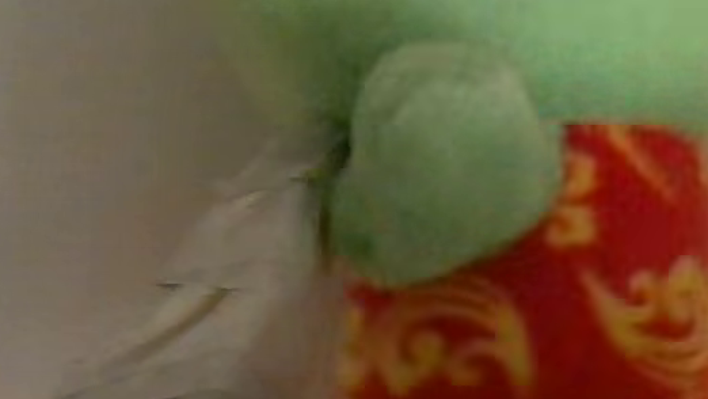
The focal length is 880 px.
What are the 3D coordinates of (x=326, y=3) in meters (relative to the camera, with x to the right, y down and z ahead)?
(-0.004, -0.031, 0.140)

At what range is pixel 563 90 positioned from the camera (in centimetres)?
13.5

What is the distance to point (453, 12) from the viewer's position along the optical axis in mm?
136

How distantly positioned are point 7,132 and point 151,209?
3.2 centimetres

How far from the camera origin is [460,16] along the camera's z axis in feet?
0.45

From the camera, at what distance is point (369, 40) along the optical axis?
0.14 meters

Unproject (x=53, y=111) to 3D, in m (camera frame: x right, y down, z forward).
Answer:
(-0.063, -0.019, 0.206)

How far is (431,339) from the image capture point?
0.13 metres

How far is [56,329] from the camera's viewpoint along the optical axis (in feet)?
0.65

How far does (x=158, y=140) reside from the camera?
0.690 feet

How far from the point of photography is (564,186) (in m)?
0.13

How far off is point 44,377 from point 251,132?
0.222ft

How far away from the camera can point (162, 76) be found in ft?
0.70

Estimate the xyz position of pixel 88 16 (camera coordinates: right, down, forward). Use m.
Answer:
(-0.057, -0.041, 0.212)
